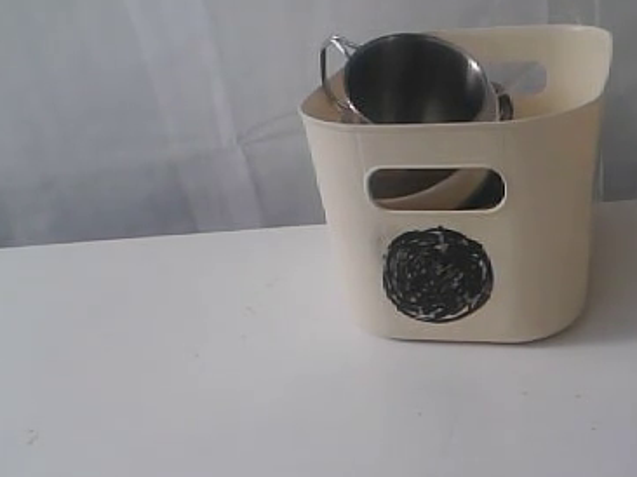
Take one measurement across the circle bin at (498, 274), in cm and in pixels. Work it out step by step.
Actual size ≈ 15.6 cm
Edges: (319, 184), (592, 184)
Size in pixels = 592 - 319 = 273 px
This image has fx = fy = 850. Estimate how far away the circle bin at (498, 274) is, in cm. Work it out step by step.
Depth = focal length * actual size / size in pixels = 850 * 15.6 / 273 = 48.6 cm
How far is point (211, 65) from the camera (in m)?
0.736
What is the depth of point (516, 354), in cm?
51.6
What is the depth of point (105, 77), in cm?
74.3
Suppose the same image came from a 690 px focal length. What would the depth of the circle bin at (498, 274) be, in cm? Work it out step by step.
Depth = focal length * actual size / size in pixels = 690 * 15.6 / 273 = 39.4 cm
